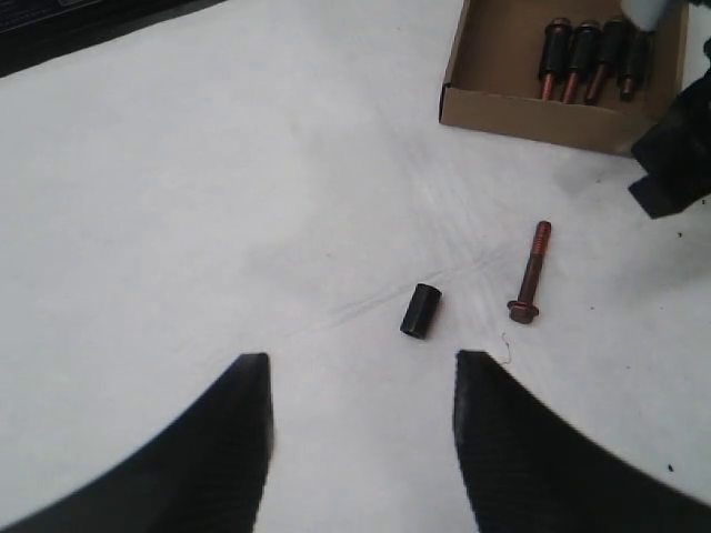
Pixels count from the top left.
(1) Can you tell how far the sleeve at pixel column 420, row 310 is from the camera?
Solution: Approx. 36.3 centimeters
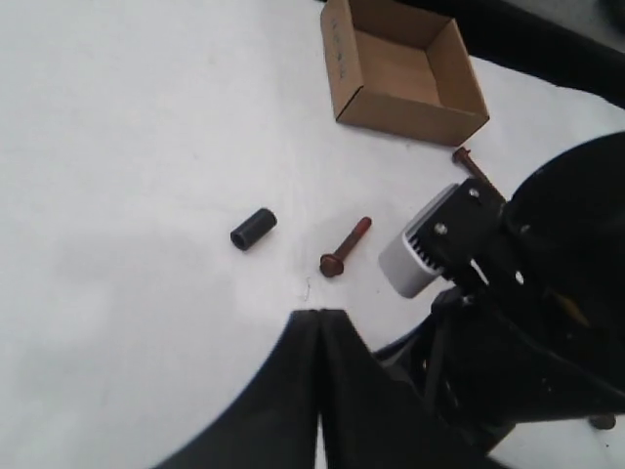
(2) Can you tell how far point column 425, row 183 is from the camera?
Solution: Approx. 47.6 centimeters
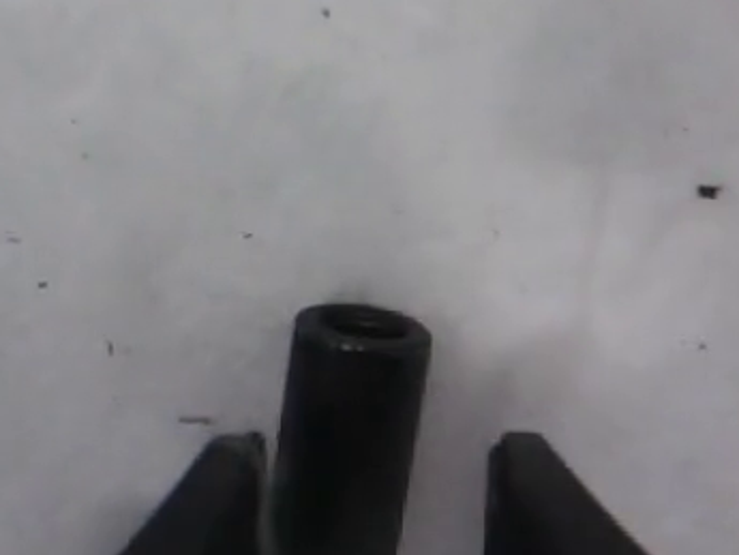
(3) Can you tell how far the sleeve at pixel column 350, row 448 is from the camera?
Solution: Approx. 11.9 centimeters
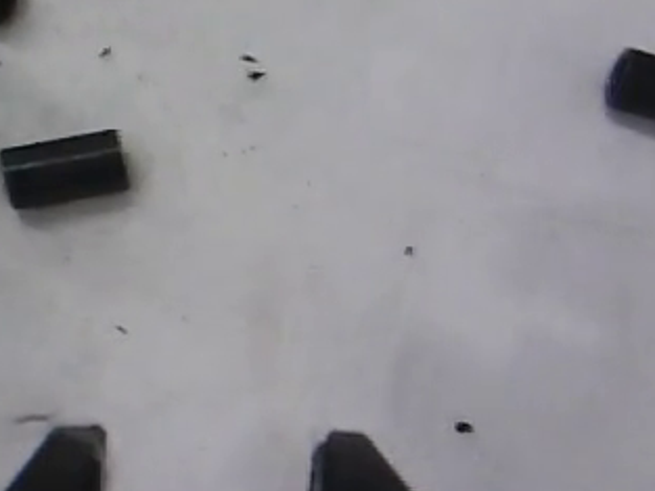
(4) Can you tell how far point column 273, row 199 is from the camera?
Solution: Approx. 29.6 centimeters
